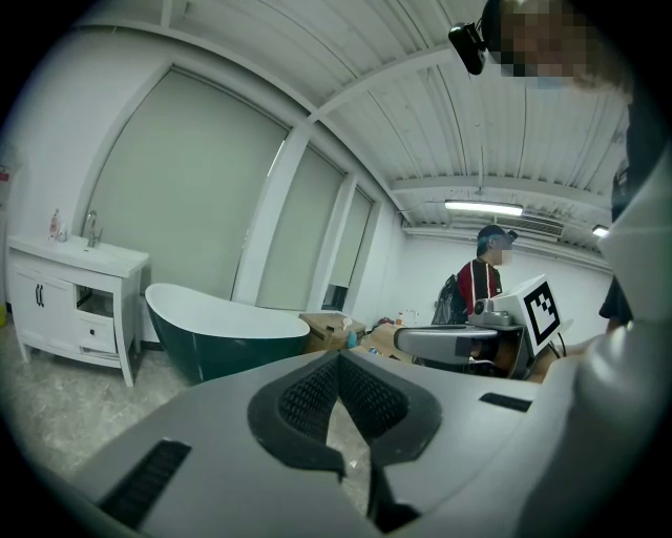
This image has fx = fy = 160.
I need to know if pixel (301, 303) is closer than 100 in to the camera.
Yes

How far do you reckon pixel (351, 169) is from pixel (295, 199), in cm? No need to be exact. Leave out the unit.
102

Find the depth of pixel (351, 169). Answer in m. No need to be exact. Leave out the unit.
2.15

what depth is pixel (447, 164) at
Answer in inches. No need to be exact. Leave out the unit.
69

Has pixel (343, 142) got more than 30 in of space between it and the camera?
Yes

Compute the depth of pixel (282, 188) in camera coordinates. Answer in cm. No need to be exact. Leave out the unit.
151

